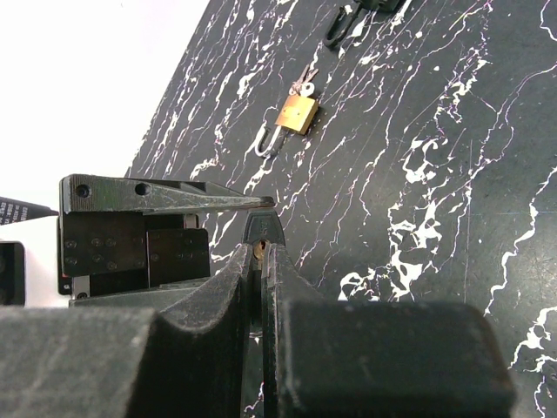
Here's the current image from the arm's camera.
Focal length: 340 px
Query: how far away is the surface at (448, 220) from the camera in this shot
Give it in inches.
Result: 10.5
Query: Which of the two, the surface at (113, 258) or the surface at (63, 138), is further from the camera?
Result: surface at (63, 138)
Query: Please report the distance between the lens and the surface at (220, 402). Give it in inches.
Result: 2.7
Query: distance the surface at (90, 260) and the surface at (220, 402)
Give it in inches.
Result: 6.8
